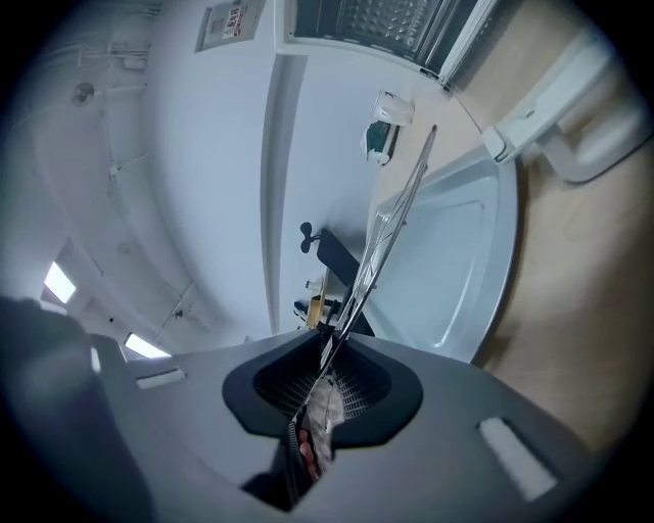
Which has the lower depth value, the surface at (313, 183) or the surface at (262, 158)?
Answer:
surface at (262, 158)
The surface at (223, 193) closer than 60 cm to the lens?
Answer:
No.
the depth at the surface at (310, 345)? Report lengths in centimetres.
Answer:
8.7
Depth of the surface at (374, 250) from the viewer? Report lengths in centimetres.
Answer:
33.8
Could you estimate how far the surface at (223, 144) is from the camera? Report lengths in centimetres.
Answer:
89.5
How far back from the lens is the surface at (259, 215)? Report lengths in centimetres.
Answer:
129.2
